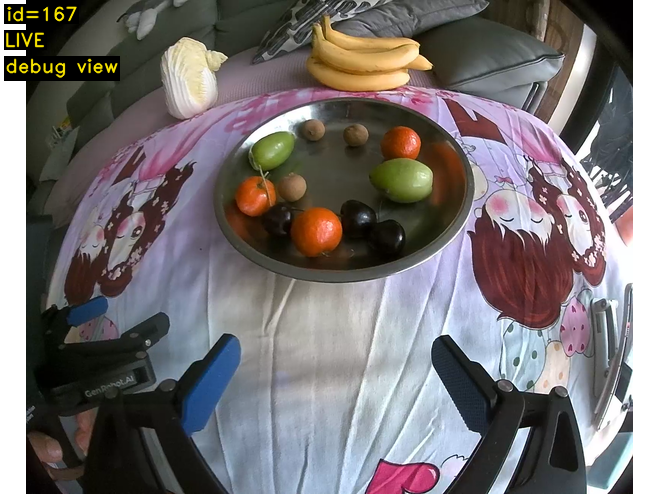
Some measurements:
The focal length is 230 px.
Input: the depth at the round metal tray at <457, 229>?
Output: 14.7 cm
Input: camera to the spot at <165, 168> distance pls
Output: 26.9 cm
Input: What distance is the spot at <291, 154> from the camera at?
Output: 23.8 cm
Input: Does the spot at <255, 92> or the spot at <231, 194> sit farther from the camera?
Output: the spot at <255, 92>
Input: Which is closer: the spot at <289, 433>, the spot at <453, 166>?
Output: the spot at <289, 433>
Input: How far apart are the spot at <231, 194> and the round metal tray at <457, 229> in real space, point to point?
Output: 19.7 cm
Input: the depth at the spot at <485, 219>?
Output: 18.3 cm
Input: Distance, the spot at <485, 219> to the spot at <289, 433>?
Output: 24.5 cm
